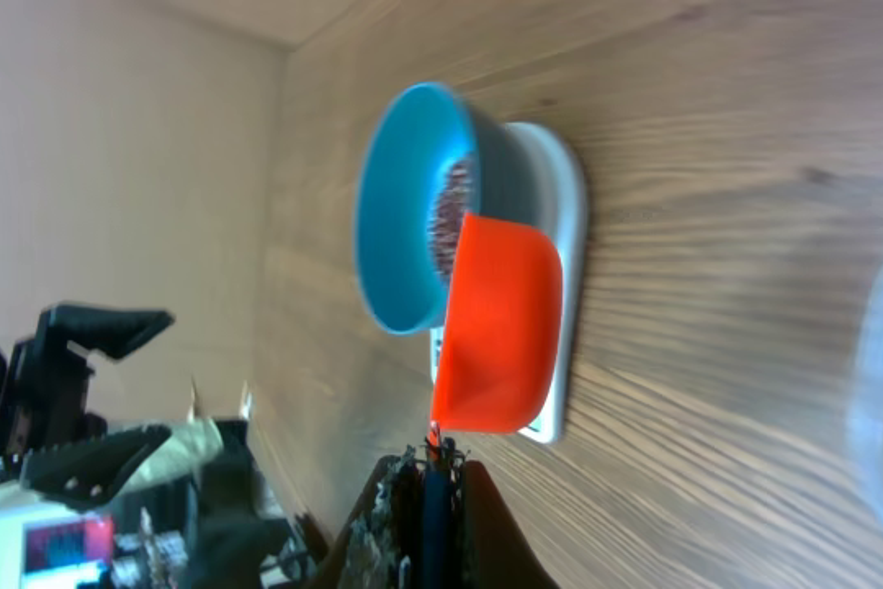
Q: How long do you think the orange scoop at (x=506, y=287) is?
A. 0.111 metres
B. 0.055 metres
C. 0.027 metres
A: B. 0.055 metres
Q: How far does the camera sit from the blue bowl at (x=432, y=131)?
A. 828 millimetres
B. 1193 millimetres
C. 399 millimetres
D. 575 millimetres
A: C. 399 millimetres
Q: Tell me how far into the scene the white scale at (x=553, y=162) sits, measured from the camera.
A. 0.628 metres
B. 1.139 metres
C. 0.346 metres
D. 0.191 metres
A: C. 0.346 metres
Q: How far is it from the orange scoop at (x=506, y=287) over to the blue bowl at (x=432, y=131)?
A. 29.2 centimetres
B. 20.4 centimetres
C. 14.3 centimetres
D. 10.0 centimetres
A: A. 29.2 centimetres
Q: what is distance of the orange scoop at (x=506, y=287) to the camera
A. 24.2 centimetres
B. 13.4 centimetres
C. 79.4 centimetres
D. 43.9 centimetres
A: B. 13.4 centimetres
